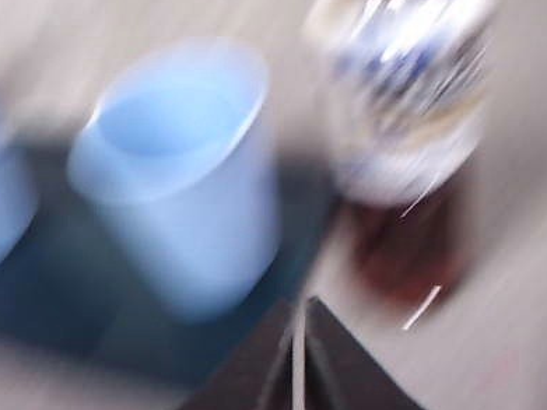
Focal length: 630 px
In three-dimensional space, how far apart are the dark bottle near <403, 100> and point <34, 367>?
Roughly 250 mm
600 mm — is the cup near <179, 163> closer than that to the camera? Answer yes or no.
Yes
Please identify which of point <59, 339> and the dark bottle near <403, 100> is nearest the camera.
The dark bottle near <403, 100>
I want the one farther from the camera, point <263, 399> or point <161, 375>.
Point <161, 375>
